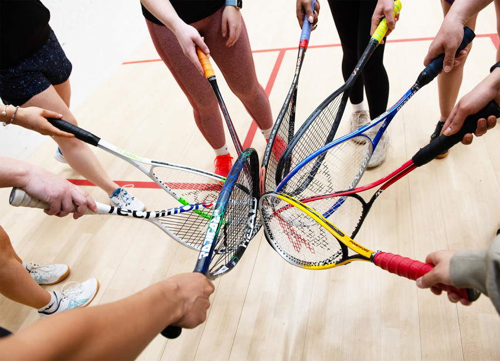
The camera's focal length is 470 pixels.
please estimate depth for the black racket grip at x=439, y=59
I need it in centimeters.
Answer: approx. 122.1 cm
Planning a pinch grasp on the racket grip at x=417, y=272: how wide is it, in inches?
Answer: approx. 1.4 in
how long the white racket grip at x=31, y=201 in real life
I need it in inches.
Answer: approx. 7.9 in
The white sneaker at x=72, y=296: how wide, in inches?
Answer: approx. 3.4 in
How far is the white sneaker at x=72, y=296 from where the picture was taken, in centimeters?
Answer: approx. 147.1 cm
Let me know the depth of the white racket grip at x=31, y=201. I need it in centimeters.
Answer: approx. 112.5 cm
